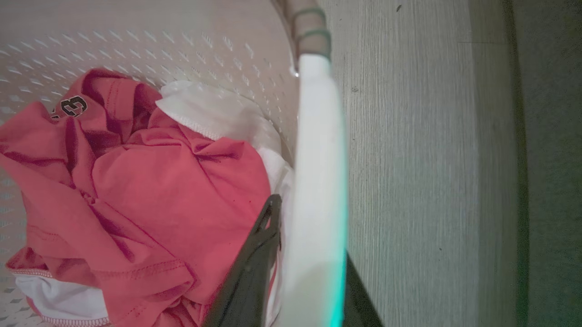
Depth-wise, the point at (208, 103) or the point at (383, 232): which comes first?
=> The point at (208, 103)
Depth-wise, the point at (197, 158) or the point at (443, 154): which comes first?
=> The point at (197, 158)
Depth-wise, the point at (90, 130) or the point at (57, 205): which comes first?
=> The point at (57, 205)
